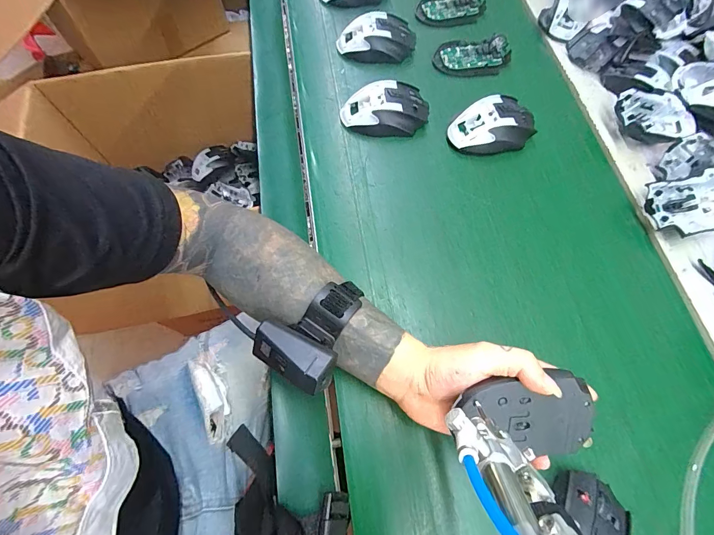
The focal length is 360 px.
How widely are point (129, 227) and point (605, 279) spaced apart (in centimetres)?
46.9

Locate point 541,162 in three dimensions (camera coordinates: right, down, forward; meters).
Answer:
(0.246, -0.140, 0.463)

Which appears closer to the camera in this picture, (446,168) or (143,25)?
(446,168)

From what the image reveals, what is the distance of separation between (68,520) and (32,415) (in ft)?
0.31

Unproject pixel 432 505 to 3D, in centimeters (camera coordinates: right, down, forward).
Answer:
(6.8, 21.0, 31.7)

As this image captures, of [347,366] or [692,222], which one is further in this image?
[692,222]

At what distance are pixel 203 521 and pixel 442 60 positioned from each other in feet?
2.25

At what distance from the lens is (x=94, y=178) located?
0.805 ft

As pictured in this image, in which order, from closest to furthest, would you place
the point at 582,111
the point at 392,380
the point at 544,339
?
1. the point at 392,380
2. the point at 544,339
3. the point at 582,111

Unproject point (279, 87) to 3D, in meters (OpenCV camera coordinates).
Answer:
(-0.108, -0.253, 0.506)

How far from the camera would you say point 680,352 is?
365 mm

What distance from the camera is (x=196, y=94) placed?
74.3 centimetres

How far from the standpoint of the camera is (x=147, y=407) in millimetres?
451

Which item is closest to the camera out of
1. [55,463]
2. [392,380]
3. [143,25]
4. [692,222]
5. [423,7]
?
[55,463]

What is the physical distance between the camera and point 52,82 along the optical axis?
66.3 centimetres

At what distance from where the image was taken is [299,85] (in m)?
0.52

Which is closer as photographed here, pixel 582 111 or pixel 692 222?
pixel 692 222

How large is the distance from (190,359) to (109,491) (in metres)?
0.25

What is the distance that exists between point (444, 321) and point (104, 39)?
49.21 inches

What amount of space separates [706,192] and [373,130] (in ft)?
1.36

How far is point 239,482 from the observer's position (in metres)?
0.48

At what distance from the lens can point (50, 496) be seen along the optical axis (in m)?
0.23

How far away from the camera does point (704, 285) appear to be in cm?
39.1
